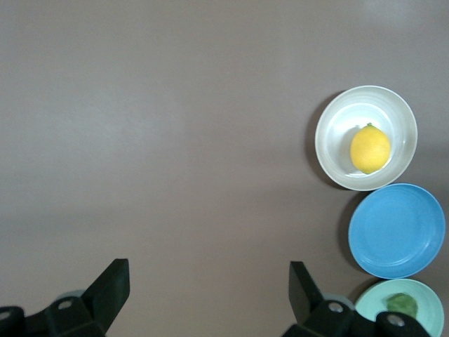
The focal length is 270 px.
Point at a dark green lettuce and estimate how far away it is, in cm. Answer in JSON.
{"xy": [401, 304], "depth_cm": 56.1}
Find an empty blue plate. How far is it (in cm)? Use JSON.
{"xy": [396, 230], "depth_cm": 55.3}
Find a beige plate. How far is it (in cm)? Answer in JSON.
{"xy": [336, 121], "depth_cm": 52.1}
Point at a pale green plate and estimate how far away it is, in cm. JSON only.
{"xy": [429, 301], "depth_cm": 56.9}
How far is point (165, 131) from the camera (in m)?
0.515
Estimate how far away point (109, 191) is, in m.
0.524
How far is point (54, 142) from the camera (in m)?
0.508
